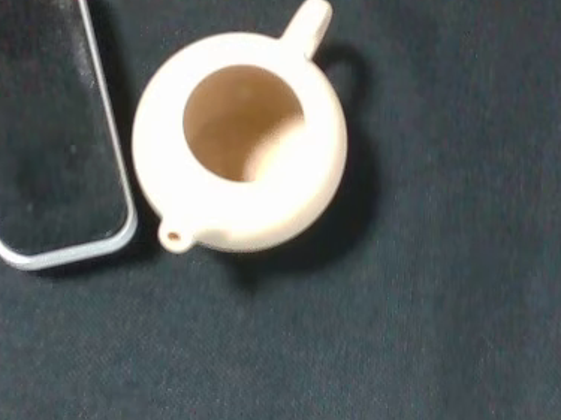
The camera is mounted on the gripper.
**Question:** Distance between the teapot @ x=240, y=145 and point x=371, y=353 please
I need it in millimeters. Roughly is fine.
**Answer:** Estimated: 108 mm.

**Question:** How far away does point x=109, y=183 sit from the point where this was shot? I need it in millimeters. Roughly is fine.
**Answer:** 370 mm from the camera.

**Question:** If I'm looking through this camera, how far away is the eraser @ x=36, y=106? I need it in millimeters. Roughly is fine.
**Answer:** It's about 374 mm away.

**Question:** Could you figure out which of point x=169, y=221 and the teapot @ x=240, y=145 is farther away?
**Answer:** The more distant is the teapot @ x=240, y=145.

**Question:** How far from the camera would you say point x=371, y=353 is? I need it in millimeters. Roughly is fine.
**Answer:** Point x=371, y=353 sits about 393 mm away.

